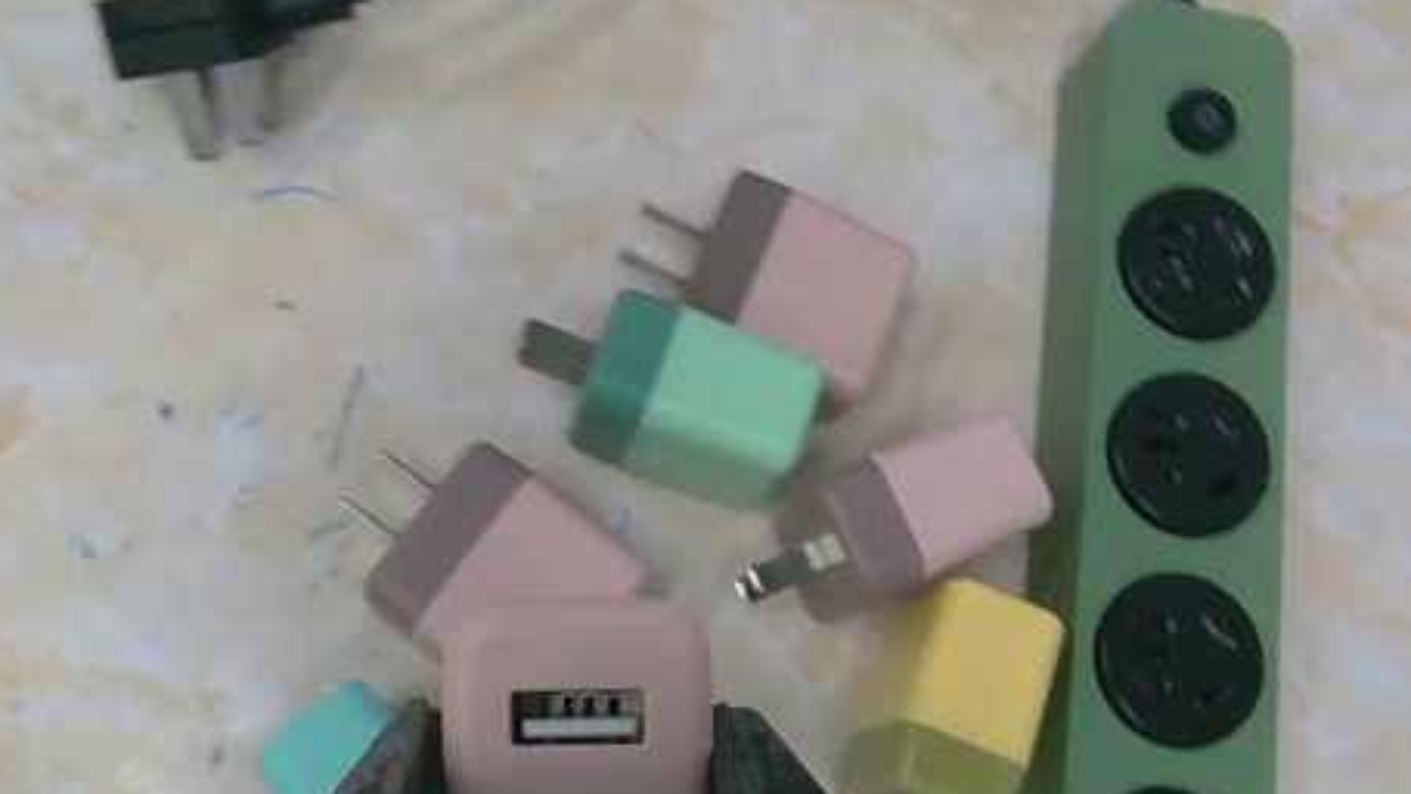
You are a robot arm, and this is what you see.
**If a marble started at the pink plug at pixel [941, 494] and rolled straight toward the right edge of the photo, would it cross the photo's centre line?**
no

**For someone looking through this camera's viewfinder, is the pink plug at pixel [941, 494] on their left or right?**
right

